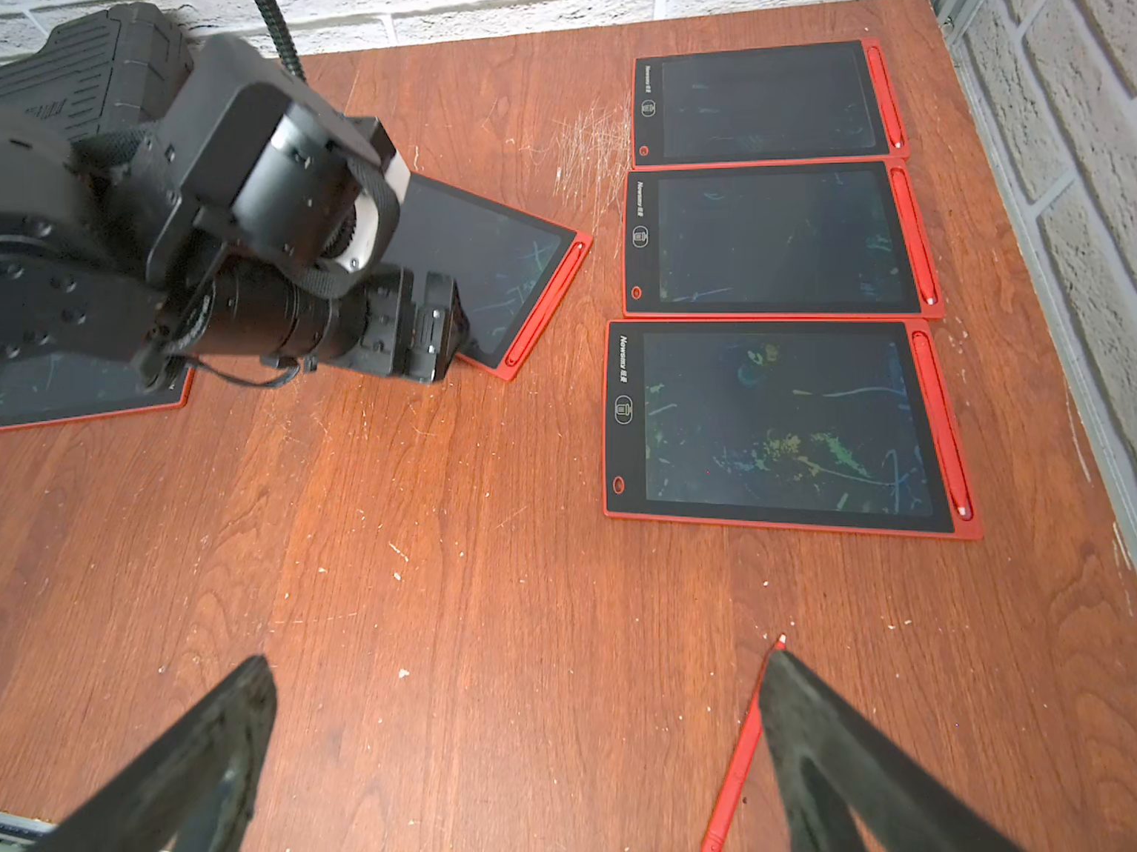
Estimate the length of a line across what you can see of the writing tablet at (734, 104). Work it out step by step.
Actual size: about 22.5 cm
Opposite edges: (634, 108), (892, 98)
Size in the image = sqrt((892 - 634)^2 + (108 - 98)^2) = 258 px
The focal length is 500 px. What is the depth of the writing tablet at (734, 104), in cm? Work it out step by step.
Distance = focal length * actual size / size in the image = 500 * 22.5 / 258 = 43.6 cm
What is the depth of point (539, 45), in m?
0.530
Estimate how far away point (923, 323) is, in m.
0.356
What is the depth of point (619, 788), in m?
0.277
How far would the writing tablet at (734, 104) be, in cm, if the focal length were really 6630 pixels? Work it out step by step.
Distance = focal length * actual size / size in the image = 6630 * 22.5 / 258 = 578.2 cm
